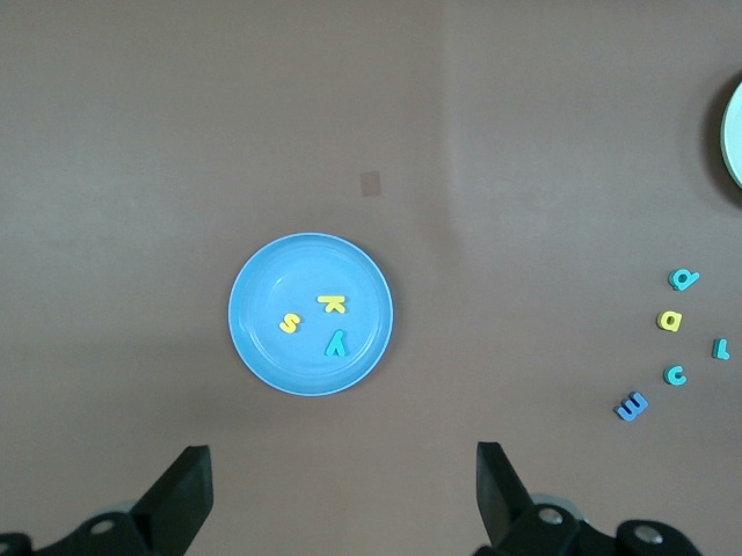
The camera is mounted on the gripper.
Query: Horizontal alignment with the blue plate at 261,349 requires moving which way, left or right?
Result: Easy: left.
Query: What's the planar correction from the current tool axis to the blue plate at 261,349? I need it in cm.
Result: You'd move 13.1 cm left and 5.5 cm down.
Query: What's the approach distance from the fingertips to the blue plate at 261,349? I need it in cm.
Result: About 39.2 cm, forward only.
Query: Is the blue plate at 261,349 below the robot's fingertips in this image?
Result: No.
